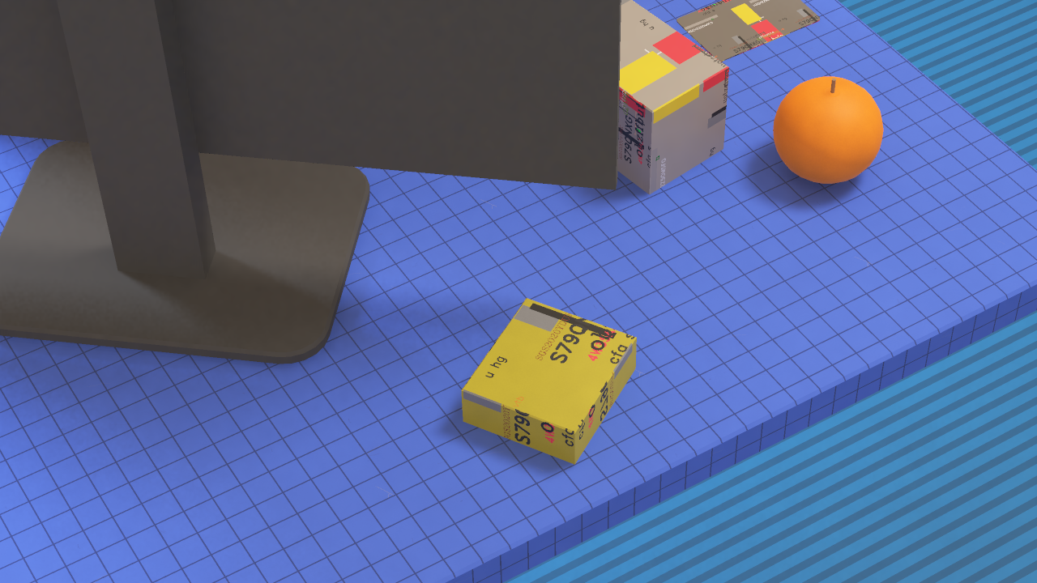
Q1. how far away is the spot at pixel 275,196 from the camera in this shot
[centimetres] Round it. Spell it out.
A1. one hundred thirty-one centimetres

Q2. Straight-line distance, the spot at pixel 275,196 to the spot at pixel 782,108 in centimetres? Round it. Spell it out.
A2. thirty-two centimetres

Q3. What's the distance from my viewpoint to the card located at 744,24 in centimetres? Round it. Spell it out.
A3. one hundred forty-three centimetres

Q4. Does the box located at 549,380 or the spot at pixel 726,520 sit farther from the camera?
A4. the spot at pixel 726,520

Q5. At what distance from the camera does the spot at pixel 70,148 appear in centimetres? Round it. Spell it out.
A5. one hundred thirty-four centimetres

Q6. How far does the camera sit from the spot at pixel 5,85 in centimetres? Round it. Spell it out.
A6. one hundred twenty centimetres

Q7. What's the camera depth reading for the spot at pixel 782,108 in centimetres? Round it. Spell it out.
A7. one hundred thirty centimetres

